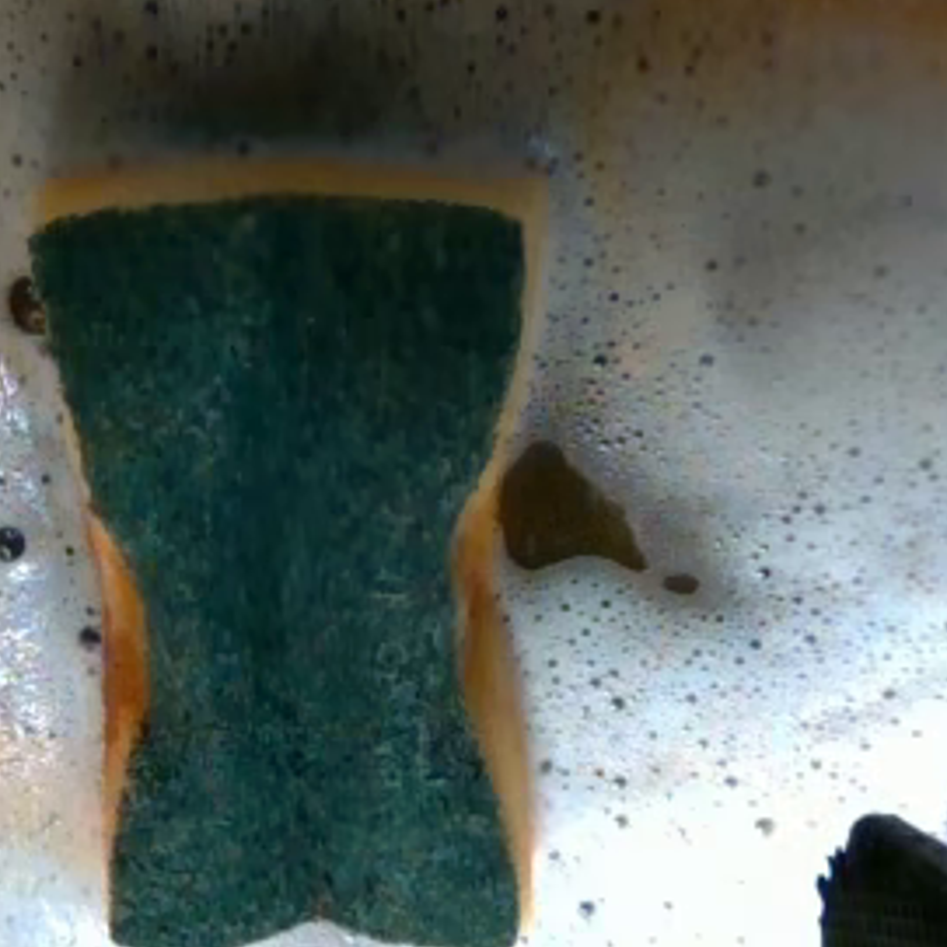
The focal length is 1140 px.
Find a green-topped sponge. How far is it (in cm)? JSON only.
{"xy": [295, 574], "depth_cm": 12.2}
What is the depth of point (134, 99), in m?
0.13
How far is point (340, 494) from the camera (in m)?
0.12
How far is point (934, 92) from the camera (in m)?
0.13
